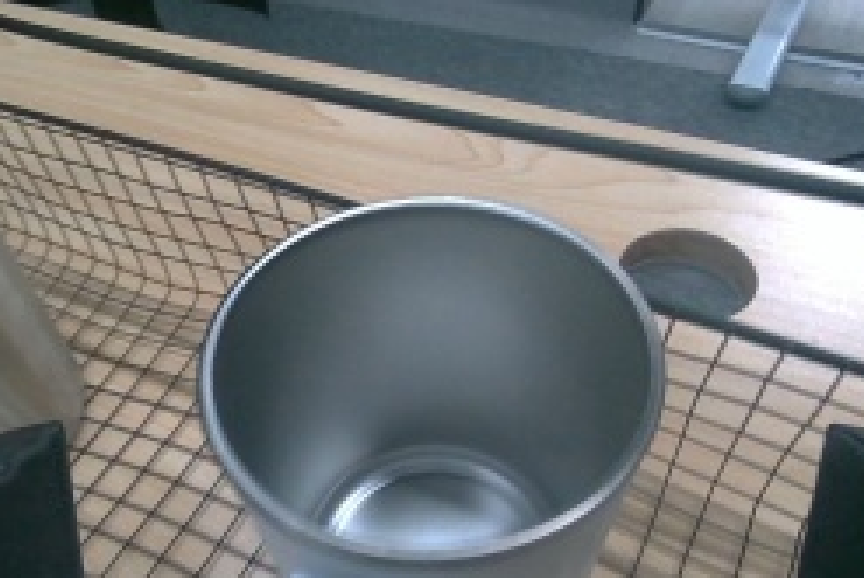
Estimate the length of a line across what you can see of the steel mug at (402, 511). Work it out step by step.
Physical span ≈ 6.0 cm
Endpoints: (259, 531), (627, 480)
Apparent span = √((627 − 259)² + (531 − 480)²) = 372 px
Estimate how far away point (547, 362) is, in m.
0.187
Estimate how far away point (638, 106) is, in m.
1.406
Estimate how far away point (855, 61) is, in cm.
146.8
